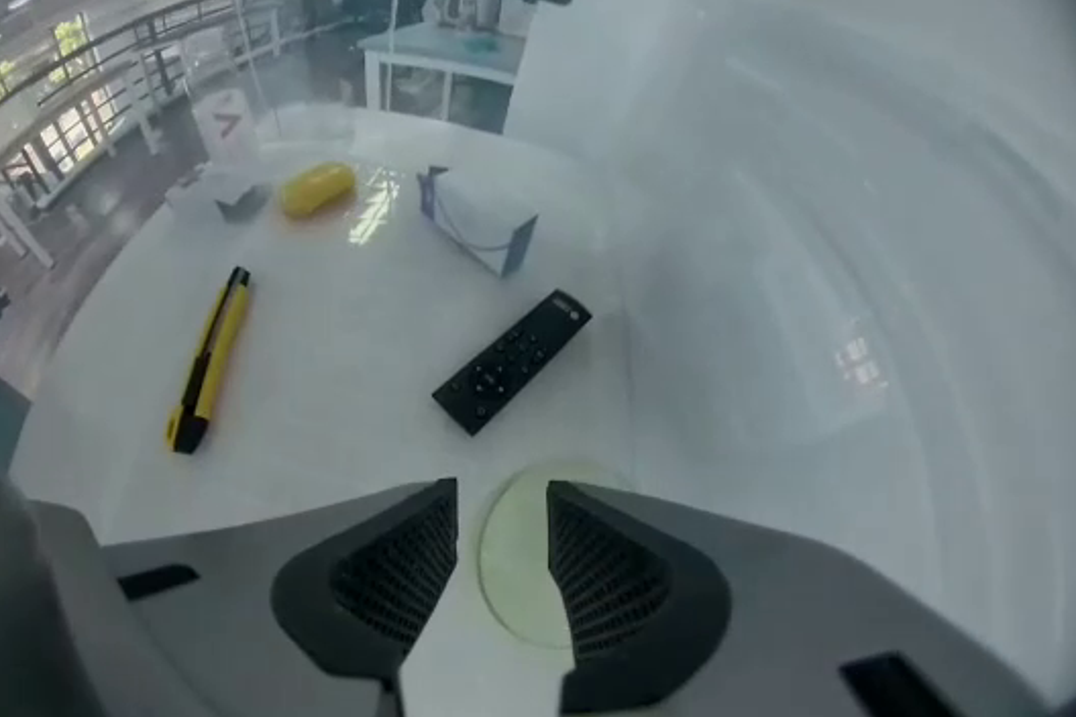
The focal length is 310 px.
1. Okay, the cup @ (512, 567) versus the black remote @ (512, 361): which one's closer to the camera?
Pretty sure it's the cup.
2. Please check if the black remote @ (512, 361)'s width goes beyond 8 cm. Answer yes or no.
no
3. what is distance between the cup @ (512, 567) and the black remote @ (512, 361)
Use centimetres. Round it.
About 16 cm, straight-line.
